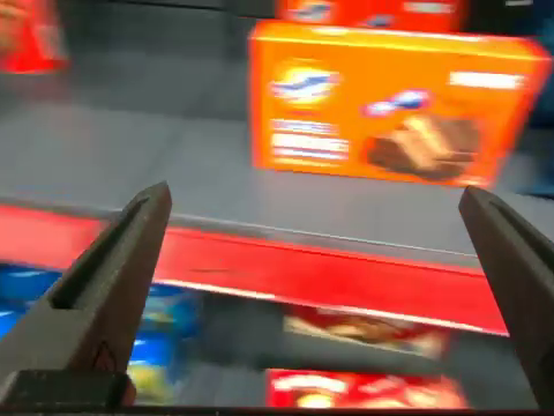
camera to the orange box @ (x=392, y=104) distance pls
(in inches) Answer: 10.1 inches
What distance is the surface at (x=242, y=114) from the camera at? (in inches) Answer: 15.0 inches
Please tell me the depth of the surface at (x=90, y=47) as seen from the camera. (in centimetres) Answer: 50.9 centimetres
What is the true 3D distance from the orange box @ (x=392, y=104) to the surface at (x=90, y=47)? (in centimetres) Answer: 43.8 centimetres
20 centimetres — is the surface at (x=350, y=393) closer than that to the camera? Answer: nope
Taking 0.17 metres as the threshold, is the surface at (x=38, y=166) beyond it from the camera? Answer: yep
